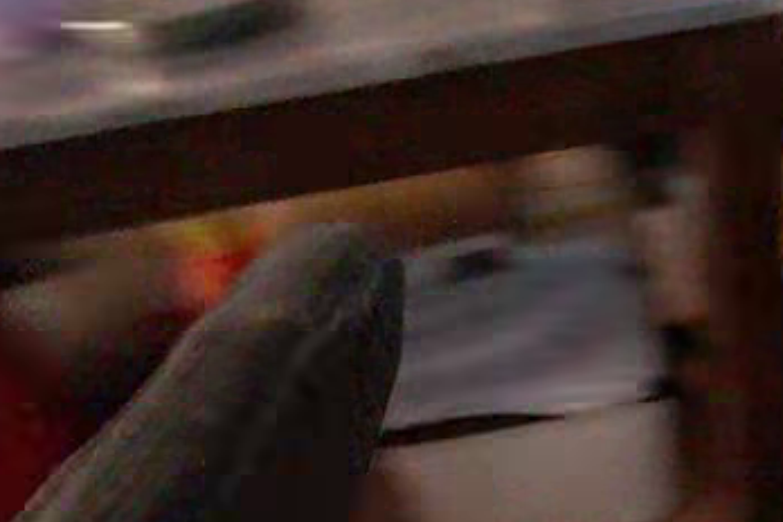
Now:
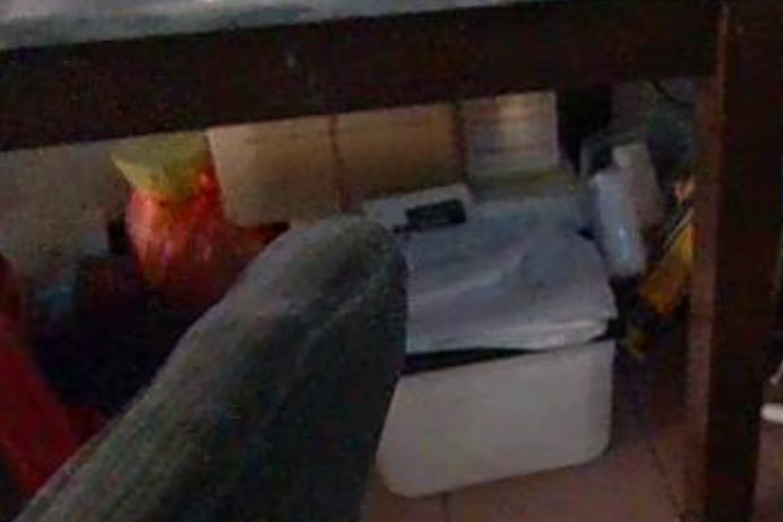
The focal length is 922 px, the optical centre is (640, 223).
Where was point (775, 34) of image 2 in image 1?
[768, 74]
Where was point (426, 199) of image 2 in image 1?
[471, 246]
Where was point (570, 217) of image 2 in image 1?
[623, 260]
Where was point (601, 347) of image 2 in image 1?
[649, 408]
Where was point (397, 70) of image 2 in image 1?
[326, 152]
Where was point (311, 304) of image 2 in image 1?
on the gripper
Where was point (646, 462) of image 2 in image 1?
out of view
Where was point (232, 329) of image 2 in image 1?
on the gripper
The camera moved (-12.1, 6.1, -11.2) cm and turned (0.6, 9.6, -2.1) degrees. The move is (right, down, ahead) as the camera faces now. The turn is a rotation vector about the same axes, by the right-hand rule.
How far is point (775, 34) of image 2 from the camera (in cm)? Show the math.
In image 1: (768, 74)
Lens distortion: small
Corrected for the turn = (768, 74) rotated by (-0.6, -9.6, 2.1) degrees = (618, 87)
Shift in x = 618 - 775 = -157 px
Pixels from centre = 618 - 640 = -22 px
Depth = (focal length * move right - pixels from centre * move ahead) / shift = (922 * (-12.1) - (-22) * (-11.2)) / (-157) = (-11156.2 - 246.4) / (-157) = -11402.6 / (-157) = 72.6 cm
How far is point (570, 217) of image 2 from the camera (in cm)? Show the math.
In image 1: (623, 260)
Lens distortion: small
Corrected for the turn = (623, 260) rotated by (-0.6, -9.6, 2.1) degrees = (465, 267)
Shift in x = 465 - 570 = -105 px
Pixels from centre = 465 - 640 = -175 px
Depth = (focal length * move right - pixels from centre * move ahead) / shift = (922 * (-12.1) - (-175) * (-11.2)) / (-105) = (-11156.2 - 1960) / (-105) = -13116.2 / (-105) = 124.9 cm
